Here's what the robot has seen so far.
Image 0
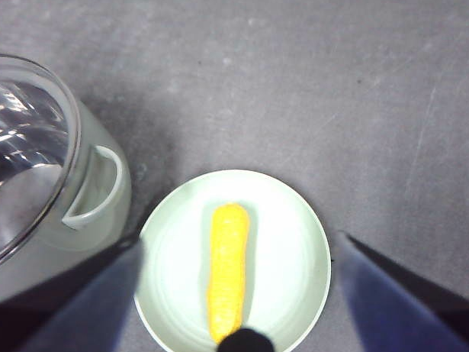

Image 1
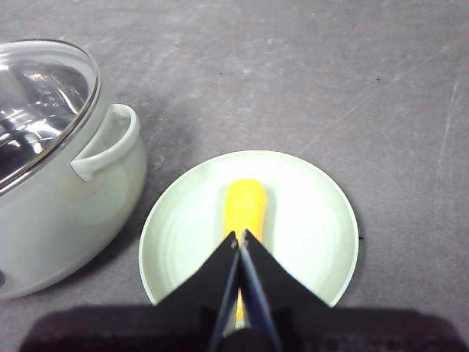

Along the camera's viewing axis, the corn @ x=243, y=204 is 31.8 cm out.
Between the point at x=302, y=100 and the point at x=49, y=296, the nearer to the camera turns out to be the point at x=49, y=296.
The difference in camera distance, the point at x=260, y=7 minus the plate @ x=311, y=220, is 30.5 cm.
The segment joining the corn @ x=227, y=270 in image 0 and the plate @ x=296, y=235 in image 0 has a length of 8.7 cm.
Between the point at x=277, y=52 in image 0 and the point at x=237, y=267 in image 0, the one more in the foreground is the point at x=237, y=267 in image 0.
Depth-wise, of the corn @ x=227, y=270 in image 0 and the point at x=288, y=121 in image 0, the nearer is the corn @ x=227, y=270 in image 0.
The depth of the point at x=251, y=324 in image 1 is 9.9 cm.
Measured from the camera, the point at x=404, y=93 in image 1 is 43.4 cm away.
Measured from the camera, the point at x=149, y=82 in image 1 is 54.5 cm away.
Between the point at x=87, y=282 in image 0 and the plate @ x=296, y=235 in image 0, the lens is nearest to the point at x=87, y=282 in image 0.
